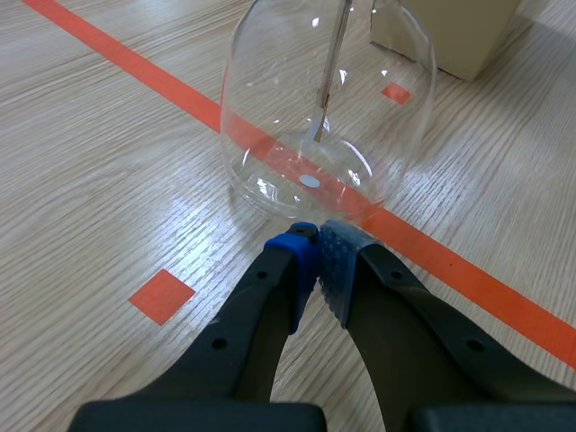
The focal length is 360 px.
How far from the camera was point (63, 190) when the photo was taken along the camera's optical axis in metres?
0.182

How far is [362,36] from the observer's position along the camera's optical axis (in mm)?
305

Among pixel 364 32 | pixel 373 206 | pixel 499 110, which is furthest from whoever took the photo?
pixel 364 32

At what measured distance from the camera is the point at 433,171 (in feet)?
0.706

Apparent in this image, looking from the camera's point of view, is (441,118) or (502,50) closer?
(441,118)

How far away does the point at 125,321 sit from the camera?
0.145 meters

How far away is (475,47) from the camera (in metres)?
0.262

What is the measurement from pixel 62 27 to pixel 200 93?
0.454 feet

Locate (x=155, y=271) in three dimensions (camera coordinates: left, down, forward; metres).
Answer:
(0.061, 0.022, 0.159)

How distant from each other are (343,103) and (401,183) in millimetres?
78

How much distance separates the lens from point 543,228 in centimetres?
19.6

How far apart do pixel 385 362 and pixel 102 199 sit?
159 millimetres

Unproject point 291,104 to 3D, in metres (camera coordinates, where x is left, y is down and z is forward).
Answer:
(0.000, -0.080, 0.238)

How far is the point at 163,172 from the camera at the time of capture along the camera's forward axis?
7.66 inches

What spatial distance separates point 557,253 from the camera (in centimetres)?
18.6

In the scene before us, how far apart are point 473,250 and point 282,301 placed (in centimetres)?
13.2

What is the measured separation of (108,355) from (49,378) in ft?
0.069

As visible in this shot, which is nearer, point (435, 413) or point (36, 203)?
point (435, 413)

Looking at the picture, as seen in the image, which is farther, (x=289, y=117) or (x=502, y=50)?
(x=502, y=50)

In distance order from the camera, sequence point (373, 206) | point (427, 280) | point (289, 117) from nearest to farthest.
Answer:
point (427, 280), point (373, 206), point (289, 117)

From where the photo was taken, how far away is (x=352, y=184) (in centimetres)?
20.1

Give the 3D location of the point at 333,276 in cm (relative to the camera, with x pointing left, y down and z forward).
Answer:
(-1.4, 1.7, 11.7)

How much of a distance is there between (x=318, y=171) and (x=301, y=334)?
9.6 centimetres
